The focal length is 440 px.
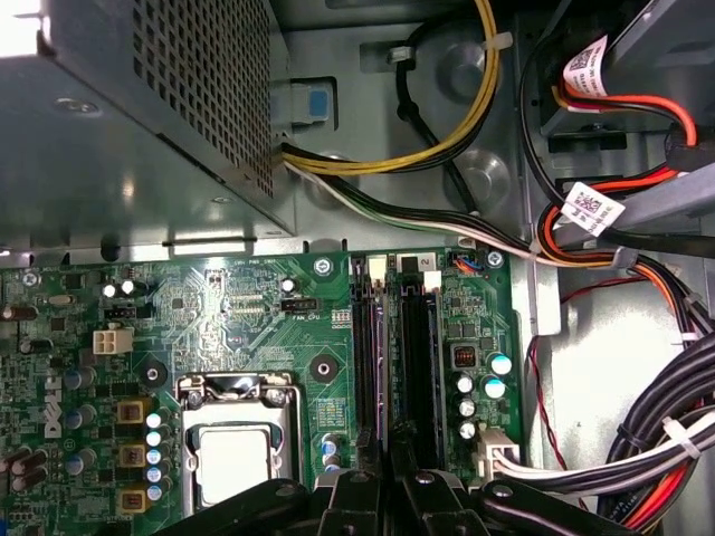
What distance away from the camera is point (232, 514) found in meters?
0.085

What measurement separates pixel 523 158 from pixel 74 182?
0.170 m

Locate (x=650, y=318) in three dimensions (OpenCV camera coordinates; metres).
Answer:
(0.133, 0.020, 0.197)

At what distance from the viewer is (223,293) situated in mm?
193

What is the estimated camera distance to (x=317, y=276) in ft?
0.627

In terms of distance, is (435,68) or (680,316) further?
(435,68)

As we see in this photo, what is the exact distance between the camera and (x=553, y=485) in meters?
0.141

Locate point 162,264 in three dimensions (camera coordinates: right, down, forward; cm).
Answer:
(-8.6, -0.4, 19.5)

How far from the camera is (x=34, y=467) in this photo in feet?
0.623

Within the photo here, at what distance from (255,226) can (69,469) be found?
134mm

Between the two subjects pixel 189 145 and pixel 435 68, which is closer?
pixel 189 145

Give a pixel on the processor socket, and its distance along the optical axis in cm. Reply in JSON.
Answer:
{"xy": [235, 447], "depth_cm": 18.2}

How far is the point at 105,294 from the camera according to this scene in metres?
0.187

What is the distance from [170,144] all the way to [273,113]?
9.3 centimetres

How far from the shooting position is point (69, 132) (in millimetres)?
75

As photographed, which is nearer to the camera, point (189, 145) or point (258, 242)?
point (189, 145)

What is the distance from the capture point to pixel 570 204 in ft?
0.402

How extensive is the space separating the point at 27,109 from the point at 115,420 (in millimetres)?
164
